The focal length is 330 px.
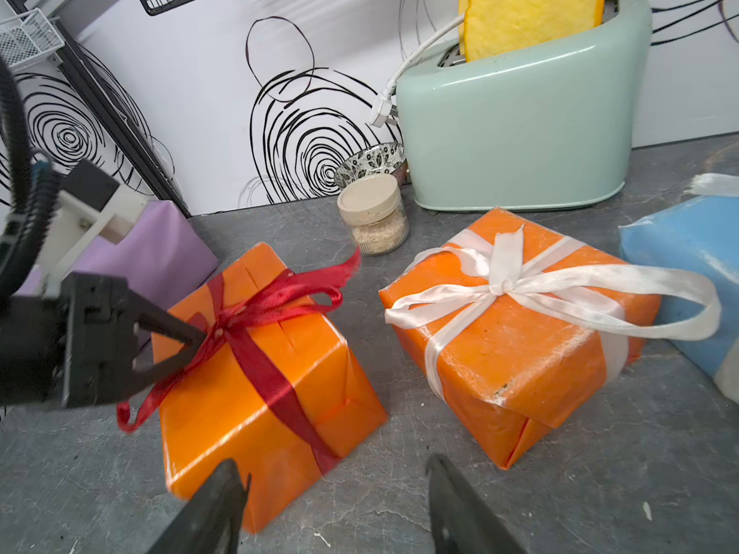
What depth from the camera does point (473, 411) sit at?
22.2 centimetres

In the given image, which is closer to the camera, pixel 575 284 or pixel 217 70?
pixel 575 284

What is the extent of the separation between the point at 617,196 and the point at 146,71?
789mm

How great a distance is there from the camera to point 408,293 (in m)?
0.277

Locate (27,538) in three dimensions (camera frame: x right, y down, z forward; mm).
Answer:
(-355, 254, 303)

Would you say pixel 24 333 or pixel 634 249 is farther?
pixel 634 249

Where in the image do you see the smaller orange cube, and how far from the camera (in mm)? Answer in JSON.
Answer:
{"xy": [517, 357], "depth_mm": 213}

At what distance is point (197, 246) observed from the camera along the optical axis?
0.516 meters

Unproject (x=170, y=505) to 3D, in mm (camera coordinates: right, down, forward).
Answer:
(-187, 200, 289)

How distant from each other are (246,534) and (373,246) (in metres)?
0.309

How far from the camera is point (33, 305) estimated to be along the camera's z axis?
15.9 cm

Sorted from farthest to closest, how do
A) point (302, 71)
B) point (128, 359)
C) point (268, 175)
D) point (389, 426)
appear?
point (268, 175) > point (302, 71) > point (389, 426) > point (128, 359)

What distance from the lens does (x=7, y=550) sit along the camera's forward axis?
29.9 cm

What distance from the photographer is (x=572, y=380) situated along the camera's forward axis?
0.219 m

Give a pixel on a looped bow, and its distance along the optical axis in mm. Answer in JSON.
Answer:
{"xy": [279, 301], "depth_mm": 253}

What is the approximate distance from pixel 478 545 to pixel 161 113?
0.840 meters

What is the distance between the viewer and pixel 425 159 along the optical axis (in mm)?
409

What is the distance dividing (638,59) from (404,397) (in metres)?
0.328

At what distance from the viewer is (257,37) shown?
1.701ft
